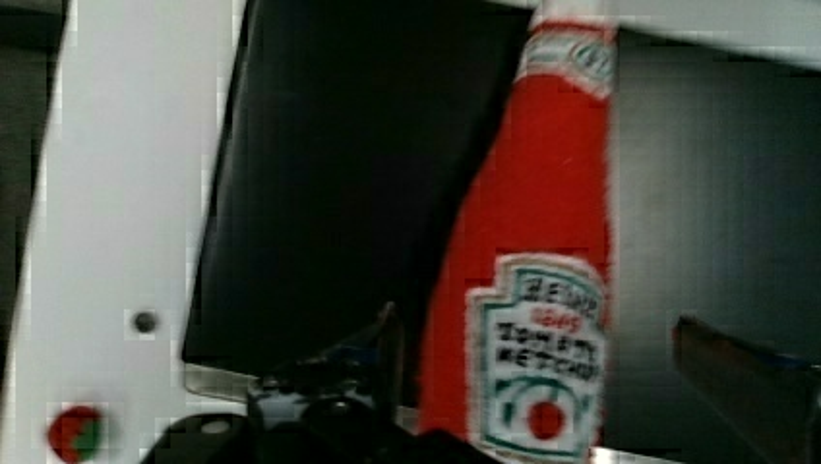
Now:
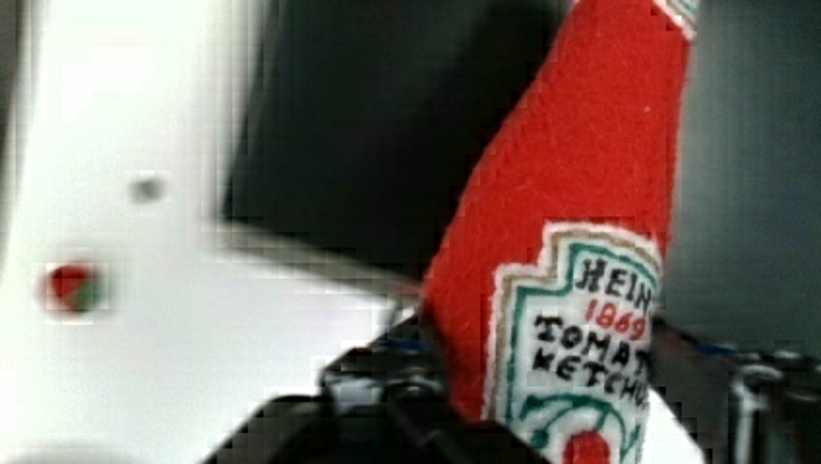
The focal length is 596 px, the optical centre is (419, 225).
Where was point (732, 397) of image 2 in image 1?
on the gripper
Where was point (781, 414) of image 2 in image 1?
on the gripper
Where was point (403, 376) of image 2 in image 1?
on the gripper
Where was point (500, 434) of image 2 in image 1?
on the gripper
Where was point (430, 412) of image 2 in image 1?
on the gripper
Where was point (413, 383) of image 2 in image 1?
on the gripper
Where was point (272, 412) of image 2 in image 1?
on the gripper
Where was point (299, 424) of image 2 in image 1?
on the gripper
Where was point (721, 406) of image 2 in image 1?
on the gripper
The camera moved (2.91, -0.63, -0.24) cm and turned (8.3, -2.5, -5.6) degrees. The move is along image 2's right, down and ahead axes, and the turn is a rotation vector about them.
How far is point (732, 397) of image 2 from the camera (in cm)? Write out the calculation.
Match in image 1: it moves with the camera, so can't triangulate
Depth by eye ≈ 12.1 cm
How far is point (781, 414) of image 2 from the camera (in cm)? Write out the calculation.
Match in image 1: it moves with the camera, so can't triangulate
Depth by eye ≈ 10.7 cm
